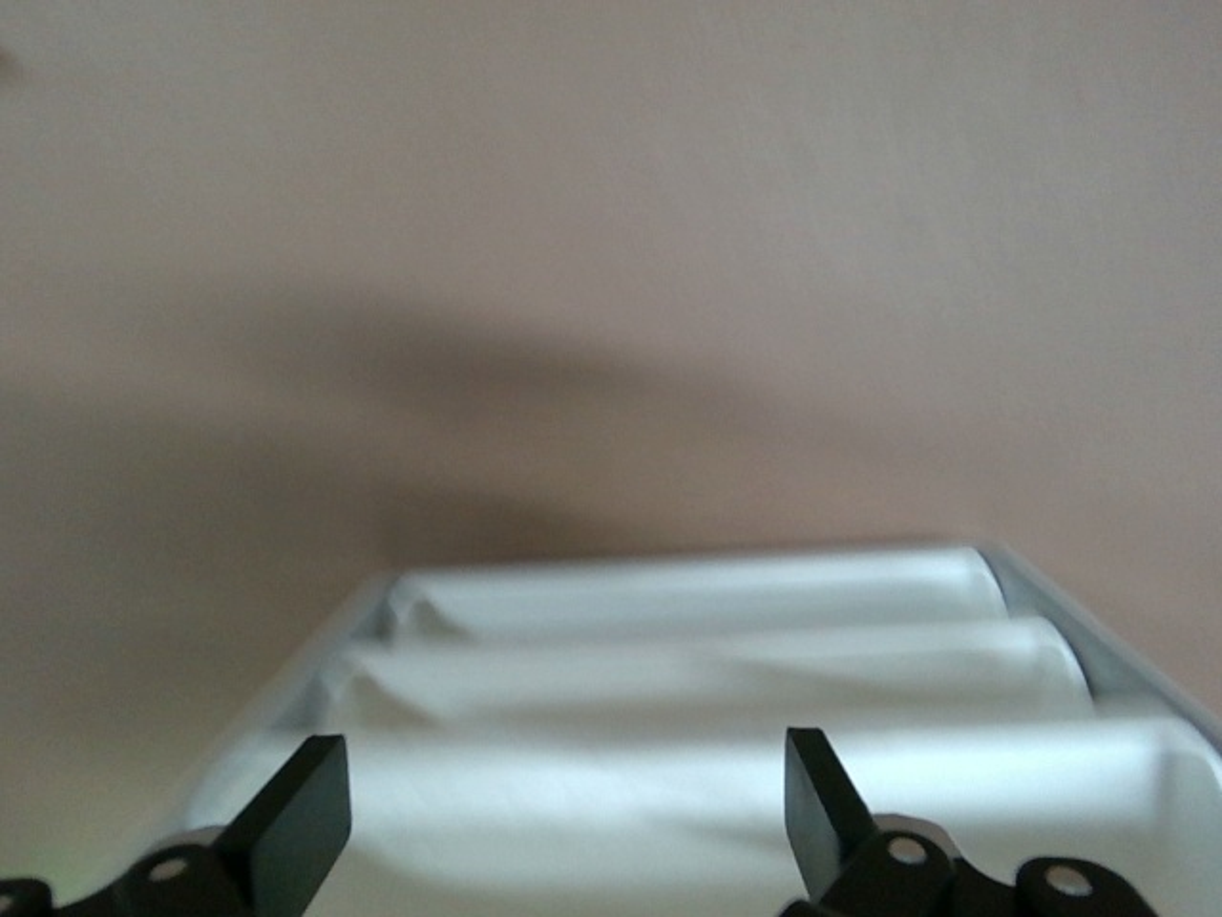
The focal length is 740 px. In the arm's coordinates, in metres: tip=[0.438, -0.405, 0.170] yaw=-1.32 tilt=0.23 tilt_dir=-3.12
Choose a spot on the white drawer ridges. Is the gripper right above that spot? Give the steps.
White drawer ridges: at (688, 669)
Where the gripper would land: (614, 484)
Offset right in the picture ≈ 0.029 m
Offset up in the picture ≈ -0.038 m
Picture right, in the arm's axes = (cos(yaw), sin(yaw)) = (cos(-1.32), sin(-1.32)) = (0.248, -0.969)
Picture up, in the arm's axes = (-sin(yaw), cos(yaw)) = (0.969, 0.248)
Move = offset right × picture right + offset up × picture up = 0.029 × (0.248, -0.969) + (-0.038) × (0.969, 0.248) = (-0.030, -0.038) m
New position = tip + move = (0.438, -0.405) + (-0.030, -0.038) = (0.408, -0.443) m
Distance to move = √((-0.030)² + (-0.038)²) = 0.048 m
Lined up (within 0.02 m)? 0.048 ≥ 0.02, so no
